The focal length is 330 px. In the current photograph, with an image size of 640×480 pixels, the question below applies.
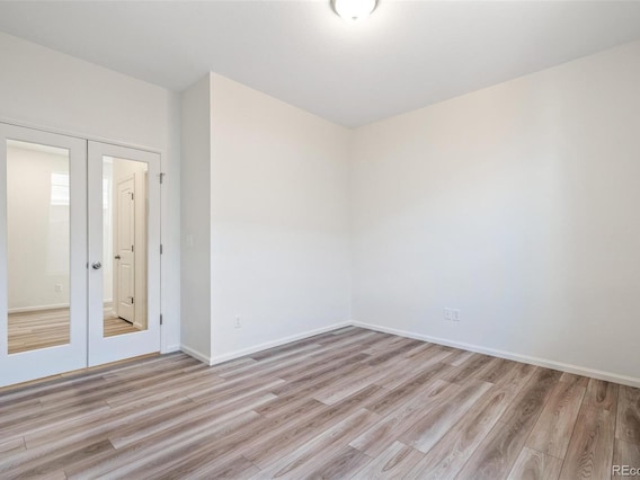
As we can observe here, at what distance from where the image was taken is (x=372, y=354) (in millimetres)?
3569

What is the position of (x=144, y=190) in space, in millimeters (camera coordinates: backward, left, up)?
(-3528, 1883, 527)

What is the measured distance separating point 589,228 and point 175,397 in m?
3.81

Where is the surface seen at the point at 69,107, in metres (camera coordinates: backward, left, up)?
(-3.02, 2.30, 1.22)

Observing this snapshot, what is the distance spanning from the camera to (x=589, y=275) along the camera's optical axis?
2891mm

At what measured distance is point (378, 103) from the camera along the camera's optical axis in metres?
3.98

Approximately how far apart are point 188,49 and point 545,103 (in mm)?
3397

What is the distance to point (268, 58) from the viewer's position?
3044 millimetres

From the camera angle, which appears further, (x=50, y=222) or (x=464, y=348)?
(x=464, y=348)

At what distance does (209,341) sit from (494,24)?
376cm

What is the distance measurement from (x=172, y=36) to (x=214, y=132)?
2.82 ft

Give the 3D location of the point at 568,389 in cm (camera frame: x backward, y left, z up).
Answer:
(-265, -204, -123)

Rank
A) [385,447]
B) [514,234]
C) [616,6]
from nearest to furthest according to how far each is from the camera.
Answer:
[385,447] < [616,6] < [514,234]

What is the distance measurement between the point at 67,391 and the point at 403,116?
4.54 meters

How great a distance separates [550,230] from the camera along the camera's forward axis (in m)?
3.09

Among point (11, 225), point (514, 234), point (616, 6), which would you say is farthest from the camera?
point (514, 234)

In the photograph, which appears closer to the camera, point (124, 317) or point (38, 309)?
point (38, 309)

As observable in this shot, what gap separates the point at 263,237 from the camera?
378 centimetres

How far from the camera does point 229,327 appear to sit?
135 inches

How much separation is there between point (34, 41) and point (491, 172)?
4449mm

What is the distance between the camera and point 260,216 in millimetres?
3760

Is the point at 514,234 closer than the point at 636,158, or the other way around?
the point at 636,158

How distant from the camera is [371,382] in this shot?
2828 millimetres
